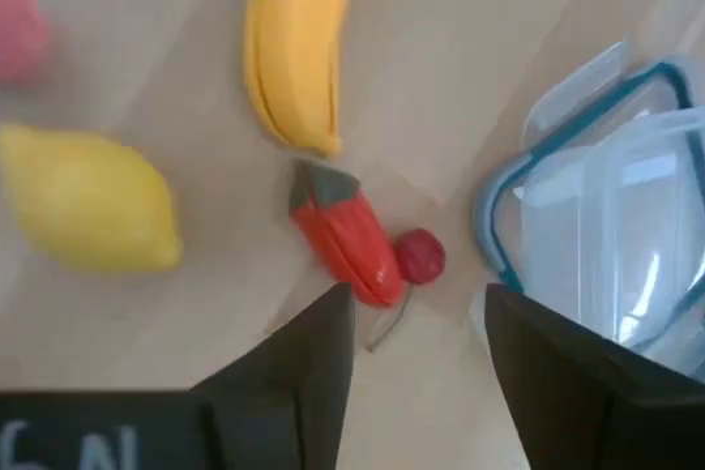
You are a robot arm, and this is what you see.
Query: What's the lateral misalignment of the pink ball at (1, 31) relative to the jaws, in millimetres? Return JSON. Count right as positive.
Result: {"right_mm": -119}
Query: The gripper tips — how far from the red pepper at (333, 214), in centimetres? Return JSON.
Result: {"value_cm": 7.0}
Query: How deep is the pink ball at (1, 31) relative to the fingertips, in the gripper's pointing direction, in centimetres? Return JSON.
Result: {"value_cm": 4.0}
